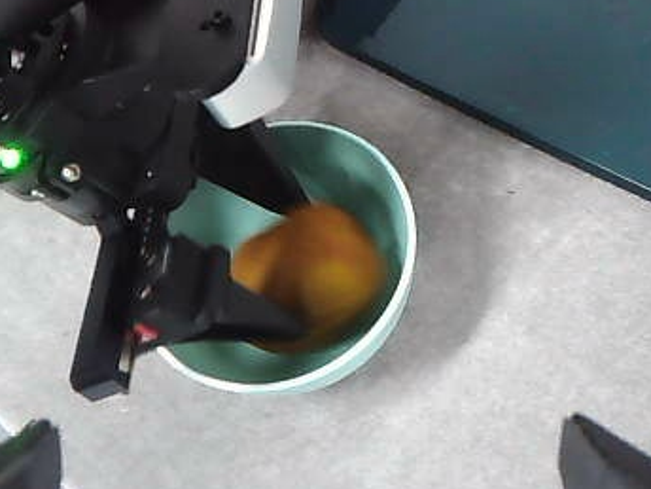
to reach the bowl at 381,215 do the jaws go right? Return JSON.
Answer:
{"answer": true}
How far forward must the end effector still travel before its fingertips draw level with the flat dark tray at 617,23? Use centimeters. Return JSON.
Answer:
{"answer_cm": 30.8}
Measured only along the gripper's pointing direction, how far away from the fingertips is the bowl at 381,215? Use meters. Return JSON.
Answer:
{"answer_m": 0.240}
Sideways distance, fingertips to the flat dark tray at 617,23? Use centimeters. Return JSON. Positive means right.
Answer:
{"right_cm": 14.4}
